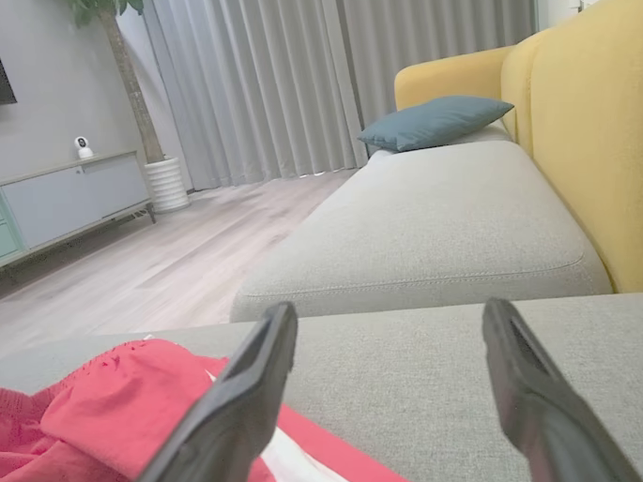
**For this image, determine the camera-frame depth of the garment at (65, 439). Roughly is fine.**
Depth: 28 cm.

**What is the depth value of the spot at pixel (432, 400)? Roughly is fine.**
Somewhere near 29 cm.

